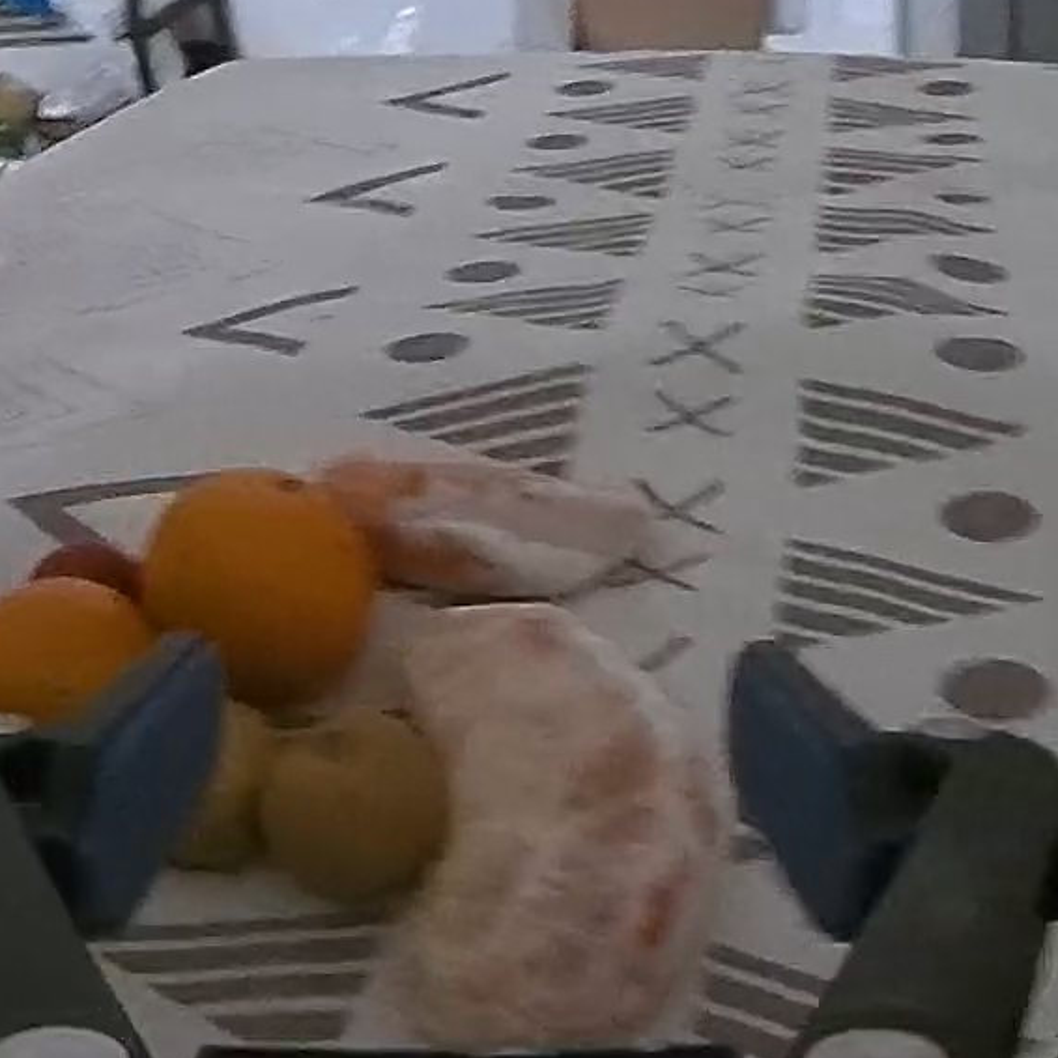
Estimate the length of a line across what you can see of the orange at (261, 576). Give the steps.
Physical size ≈ 4.1 cm
Endpoints: (177, 499), (354, 660)
Size in pixels = sqrt((354 - 177)^2 + (660 - 499)^2) = 239 px
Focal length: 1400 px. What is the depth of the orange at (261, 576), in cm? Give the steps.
Distance from the camera = focal length * physical size / size in pixels = 1400 * 4.1 / 239 = 24.0 cm
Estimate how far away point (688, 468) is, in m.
0.287
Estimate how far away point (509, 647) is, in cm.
22.8
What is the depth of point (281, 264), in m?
0.397
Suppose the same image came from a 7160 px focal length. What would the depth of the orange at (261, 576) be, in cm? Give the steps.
Distance from the camera = focal length * physical size / size in pixels = 7160 * 4.1 / 239 = 122.8 cm
